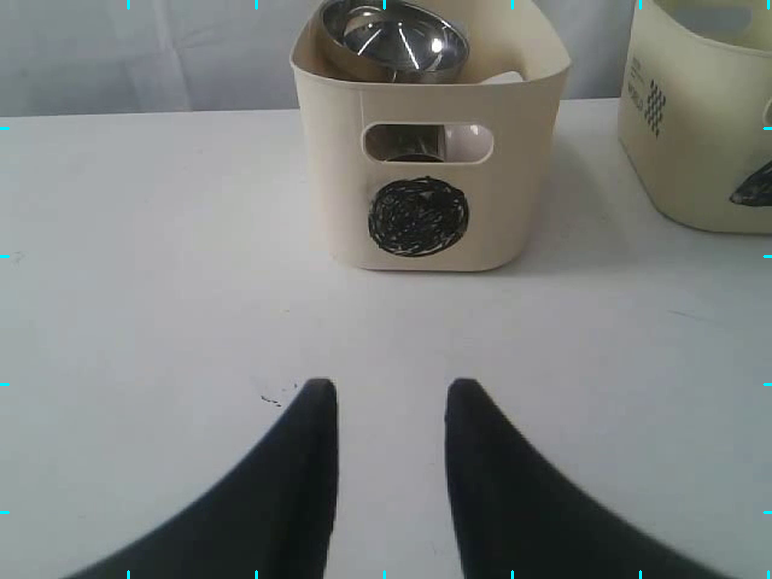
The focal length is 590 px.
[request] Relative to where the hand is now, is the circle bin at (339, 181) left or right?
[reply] left
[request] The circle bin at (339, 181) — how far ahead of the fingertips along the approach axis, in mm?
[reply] 263 mm
